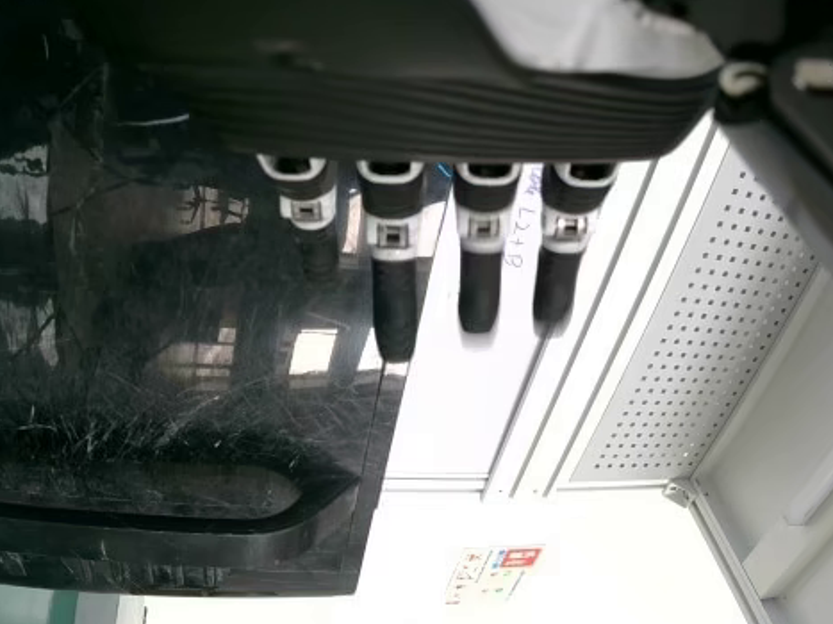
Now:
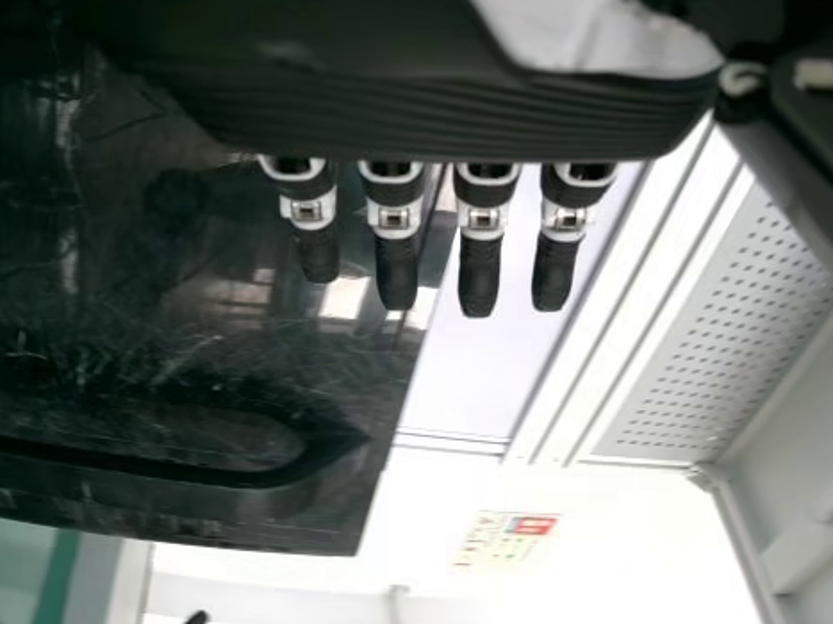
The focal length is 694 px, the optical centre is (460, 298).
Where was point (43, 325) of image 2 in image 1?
[53, 398]
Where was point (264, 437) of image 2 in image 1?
[262, 487]
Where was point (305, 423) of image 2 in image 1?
[301, 470]
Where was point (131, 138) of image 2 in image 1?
[128, 224]
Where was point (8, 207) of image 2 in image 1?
[16, 292]
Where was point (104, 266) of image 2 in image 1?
[108, 341]
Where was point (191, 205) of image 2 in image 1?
[186, 281]
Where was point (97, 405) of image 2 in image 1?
[104, 469]
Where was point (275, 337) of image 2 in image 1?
[269, 394]
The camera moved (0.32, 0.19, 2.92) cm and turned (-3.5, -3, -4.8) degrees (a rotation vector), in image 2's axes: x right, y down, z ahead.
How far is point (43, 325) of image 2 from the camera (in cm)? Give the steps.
Match in image 1: (53, 398)
Lens distortion: too large to triangulate
Depth ≈ 24.5 cm
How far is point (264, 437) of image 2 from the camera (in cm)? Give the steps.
Match in image 1: (262, 487)
Lens distortion: too large to triangulate
Depth ≈ 29.4 cm
